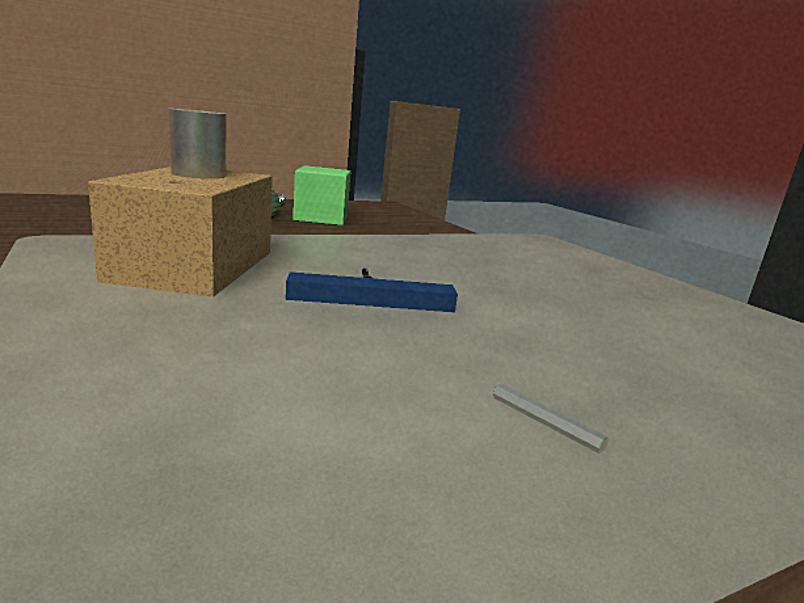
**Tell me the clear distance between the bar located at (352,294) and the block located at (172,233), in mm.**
34

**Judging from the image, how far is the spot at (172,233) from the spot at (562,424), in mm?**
208

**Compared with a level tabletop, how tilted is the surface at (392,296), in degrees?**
89

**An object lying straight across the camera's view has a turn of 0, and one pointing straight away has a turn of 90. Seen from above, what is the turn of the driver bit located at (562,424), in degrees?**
46

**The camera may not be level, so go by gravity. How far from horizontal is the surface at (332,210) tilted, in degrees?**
90

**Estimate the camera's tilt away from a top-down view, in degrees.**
71

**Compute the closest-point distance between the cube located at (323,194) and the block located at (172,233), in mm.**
118

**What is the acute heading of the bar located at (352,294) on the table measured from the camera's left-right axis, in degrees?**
5

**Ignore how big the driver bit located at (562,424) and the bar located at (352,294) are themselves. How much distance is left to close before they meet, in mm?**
93

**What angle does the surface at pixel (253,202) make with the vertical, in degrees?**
0

